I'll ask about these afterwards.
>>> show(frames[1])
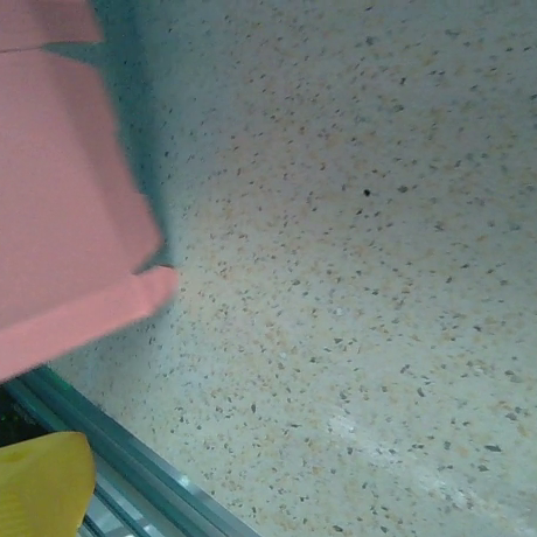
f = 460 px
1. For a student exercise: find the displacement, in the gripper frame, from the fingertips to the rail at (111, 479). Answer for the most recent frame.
Left by 15 centimetres, down by 20 centimetres and forward by 16 centimetres.
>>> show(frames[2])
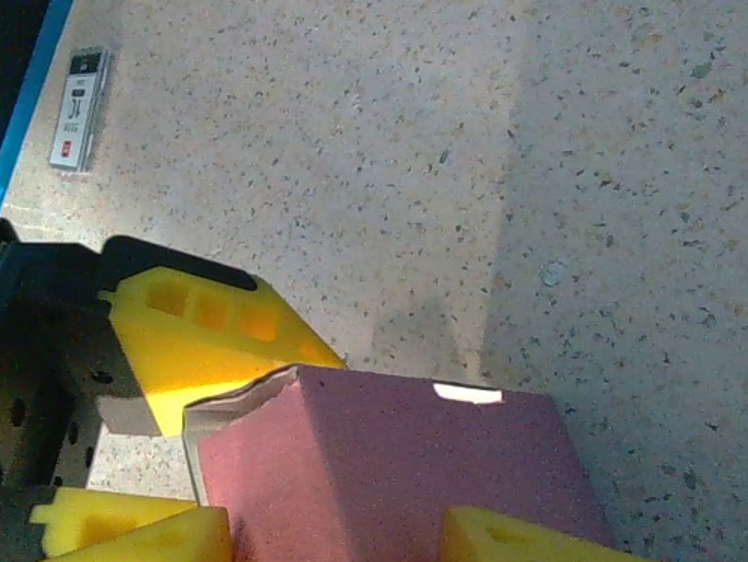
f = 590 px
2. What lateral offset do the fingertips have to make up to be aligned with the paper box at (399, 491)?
Right by 1 centimetre.
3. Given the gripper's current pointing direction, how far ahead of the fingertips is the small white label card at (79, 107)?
Approximately 37 centimetres.
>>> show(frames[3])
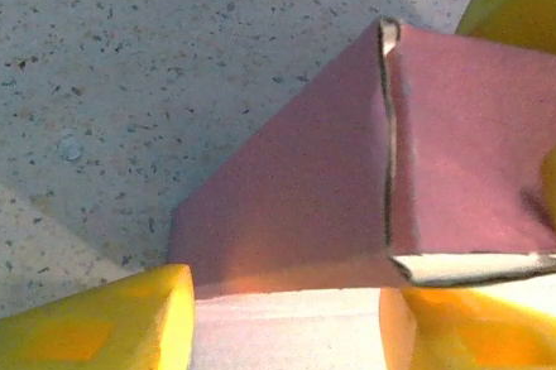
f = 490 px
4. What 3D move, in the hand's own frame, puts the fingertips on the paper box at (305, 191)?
Right by 0 centimetres, up by 3 centimetres and back by 1 centimetre.
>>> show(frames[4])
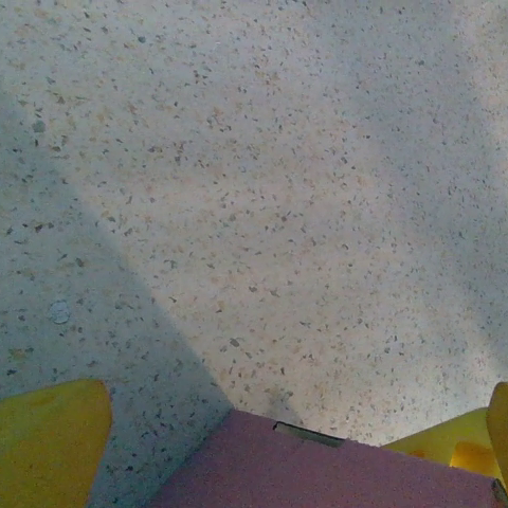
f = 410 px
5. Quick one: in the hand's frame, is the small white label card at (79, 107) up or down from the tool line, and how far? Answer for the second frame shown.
Up by 2 centimetres.
